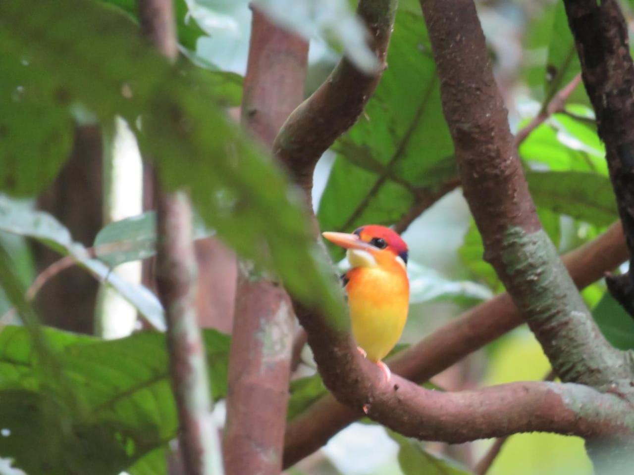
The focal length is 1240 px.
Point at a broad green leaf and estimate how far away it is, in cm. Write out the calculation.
Location: (392, 139)
Edge pixels: (348, 230), (423, 22)
Apparent span = √((423 - 348)² + (230 - 22)²) = 221 px
True span ≈ 16.4 cm
Depth = focal length · true span / apparent span = 1240 · 16.4 / 221 = 92.0 cm
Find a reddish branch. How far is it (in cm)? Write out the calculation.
Location: (451, 344)
Edge pixels: (284, 451), (624, 241)
Apparent span = √((624 - 284)² + (451 - 241)²) = 400 px
True span ≈ 26.8 cm
Depth = focal length · true span / apparent span = 1240 · 26.8 / 400 = 83.1 cm
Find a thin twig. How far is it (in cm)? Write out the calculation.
Location: (548, 110)
Edge pixels: (515, 144), (581, 77)
Apparent span = √((581 - 515)² + (144 - 77)²) = 94 px
True span ≈ 6.9 cm
Depth = focal length · true span / apparent span = 1240 · 6.9 / 94 = 91.0 cm
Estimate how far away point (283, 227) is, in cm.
40.0
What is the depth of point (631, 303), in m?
0.736
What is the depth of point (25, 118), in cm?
44.1
